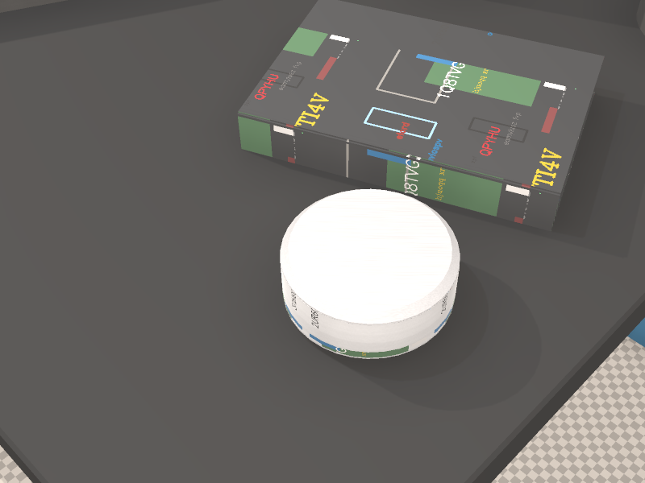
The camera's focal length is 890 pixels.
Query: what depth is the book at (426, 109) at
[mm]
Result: ~496 millimetres
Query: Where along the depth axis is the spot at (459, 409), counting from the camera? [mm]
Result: ~399 millimetres
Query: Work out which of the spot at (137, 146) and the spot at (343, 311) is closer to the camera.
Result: the spot at (343, 311)
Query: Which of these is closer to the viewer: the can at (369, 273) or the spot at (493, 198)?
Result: the can at (369, 273)
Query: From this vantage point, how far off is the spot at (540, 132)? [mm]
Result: ~482 millimetres
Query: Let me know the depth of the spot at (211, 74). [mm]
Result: ~566 millimetres
